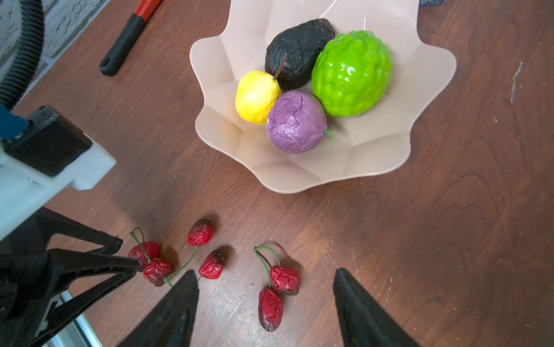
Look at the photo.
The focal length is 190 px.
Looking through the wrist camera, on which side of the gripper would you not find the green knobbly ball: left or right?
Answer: Left.
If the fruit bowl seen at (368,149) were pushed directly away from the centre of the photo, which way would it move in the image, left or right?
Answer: Right.
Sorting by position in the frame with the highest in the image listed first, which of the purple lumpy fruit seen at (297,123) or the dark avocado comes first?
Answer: The dark avocado.
